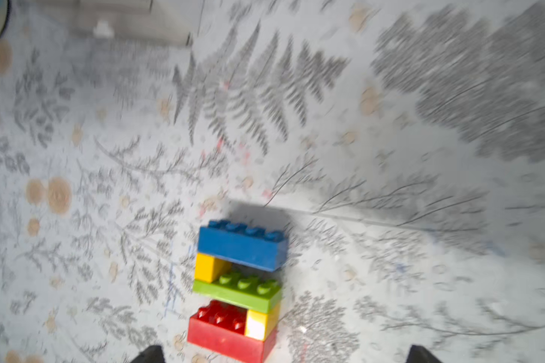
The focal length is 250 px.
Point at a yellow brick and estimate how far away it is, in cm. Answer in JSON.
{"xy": [212, 268], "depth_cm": 19.0}
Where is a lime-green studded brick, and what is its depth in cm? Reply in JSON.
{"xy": [242, 291], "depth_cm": 18.4}
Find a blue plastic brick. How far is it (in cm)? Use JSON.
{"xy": [242, 244], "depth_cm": 18.2}
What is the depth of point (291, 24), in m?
0.200
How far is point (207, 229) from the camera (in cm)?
19.0
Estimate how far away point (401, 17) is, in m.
0.177
